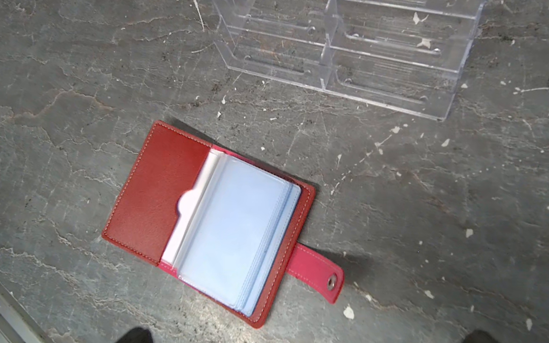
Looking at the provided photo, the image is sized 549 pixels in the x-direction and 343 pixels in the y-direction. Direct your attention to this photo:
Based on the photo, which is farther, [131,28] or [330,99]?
[131,28]

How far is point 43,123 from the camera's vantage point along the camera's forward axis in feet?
1.20

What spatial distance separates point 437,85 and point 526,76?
62mm

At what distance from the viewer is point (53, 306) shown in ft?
1.01

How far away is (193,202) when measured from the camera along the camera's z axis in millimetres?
273

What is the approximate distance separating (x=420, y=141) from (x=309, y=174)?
8.8 cm

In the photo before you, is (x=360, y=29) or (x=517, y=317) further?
(x=360, y=29)

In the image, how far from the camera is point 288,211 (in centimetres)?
24.3

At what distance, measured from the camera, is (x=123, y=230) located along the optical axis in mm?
286

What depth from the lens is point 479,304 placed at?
0.20 m

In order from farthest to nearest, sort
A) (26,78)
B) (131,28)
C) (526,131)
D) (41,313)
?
(26,78), (131,28), (41,313), (526,131)

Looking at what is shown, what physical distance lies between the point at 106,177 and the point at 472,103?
32.5 centimetres

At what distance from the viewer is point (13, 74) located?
0.41 metres

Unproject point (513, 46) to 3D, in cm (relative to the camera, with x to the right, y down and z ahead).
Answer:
(18.3, -8.9, 22.1)

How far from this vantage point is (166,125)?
0.29 m

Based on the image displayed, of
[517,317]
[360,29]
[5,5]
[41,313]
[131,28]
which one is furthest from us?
[5,5]

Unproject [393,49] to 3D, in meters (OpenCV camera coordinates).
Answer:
(0.100, -0.095, 0.253)

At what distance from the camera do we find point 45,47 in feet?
1.31

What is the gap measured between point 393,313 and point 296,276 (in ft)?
0.23

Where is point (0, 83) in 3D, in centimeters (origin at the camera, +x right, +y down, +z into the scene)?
(-31.5, -9.8, 40.8)

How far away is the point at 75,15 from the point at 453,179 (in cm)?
43.7

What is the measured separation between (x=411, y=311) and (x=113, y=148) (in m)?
0.29

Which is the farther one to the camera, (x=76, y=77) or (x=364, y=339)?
(x=76, y=77)
